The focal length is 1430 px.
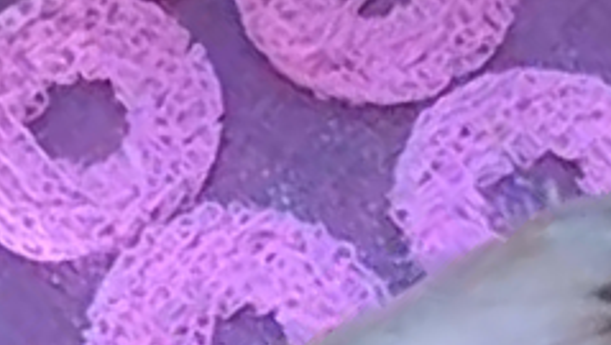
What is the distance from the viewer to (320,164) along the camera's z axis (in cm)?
40.2

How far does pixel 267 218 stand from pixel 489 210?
0.200ft

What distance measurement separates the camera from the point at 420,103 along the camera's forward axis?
1.348ft

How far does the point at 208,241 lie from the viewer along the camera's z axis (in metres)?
0.388

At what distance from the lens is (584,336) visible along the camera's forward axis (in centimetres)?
24.0

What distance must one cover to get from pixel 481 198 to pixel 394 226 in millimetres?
26

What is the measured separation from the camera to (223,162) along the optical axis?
0.399m

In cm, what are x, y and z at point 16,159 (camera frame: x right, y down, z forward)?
(-8.0, -0.4, 39.4)

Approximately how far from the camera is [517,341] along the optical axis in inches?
9.48

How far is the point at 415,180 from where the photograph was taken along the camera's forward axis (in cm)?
39.9

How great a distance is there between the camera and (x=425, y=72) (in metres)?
0.414

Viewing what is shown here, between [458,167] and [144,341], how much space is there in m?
0.100

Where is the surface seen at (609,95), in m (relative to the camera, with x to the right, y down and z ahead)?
(0.087, -0.022, 0.413)

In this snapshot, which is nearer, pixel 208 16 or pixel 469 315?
pixel 469 315

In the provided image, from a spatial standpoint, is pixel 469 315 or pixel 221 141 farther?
pixel 221 141

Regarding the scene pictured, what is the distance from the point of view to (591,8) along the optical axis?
1.404 ft

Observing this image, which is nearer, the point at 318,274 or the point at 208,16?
the point at 318,274

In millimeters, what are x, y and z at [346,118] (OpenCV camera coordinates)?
(12, -15, 409)

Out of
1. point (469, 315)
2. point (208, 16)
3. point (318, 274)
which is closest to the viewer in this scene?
point (469, 315)

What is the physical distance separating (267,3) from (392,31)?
0.124ft

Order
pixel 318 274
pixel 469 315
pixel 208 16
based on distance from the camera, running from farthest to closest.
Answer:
pixel 208 16 → pixel 318 274 → pixel 469 315

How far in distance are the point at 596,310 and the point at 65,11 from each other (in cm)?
22.4

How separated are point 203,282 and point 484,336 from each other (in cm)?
15.1
